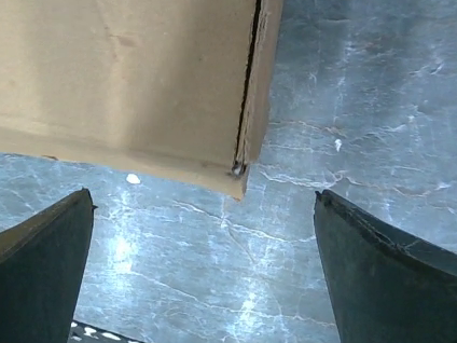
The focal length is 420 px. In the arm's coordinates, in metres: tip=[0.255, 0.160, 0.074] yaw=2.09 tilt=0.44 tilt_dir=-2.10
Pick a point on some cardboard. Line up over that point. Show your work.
Cardboard: at (97, 28)
Spot straight below the gripper: (233, 124)
Gap right in the picture ≈ -0.031 m
Gap up in the picture ≈ 0.059 m
Picture right, in the arm's axes = (cos(yaw), sin(yaw)) = (cos(2.09), sin(2.09)) = (-0.496, 0.868)
Picture up, in the arm's axes = (-sin(yaw), cos(yaw)) = (-0.868, -0.496)
Move = gap right * picture right + gap up * picture up = -0.031 * (-0.496, 0.868) + 0.059 * (-0.868, -0.496) = (-0.036, -0.056) m
Goal = tip + move = (0.255, 0.160) + (-0.036, -0.056) = (0.219, 0.104) m
Length of the move = sqrt((-0.036)^2 + (-0.056)^2) = 0.067 m
Lined up already (within 0.02 m)? 0.067 >= 0.02, so no
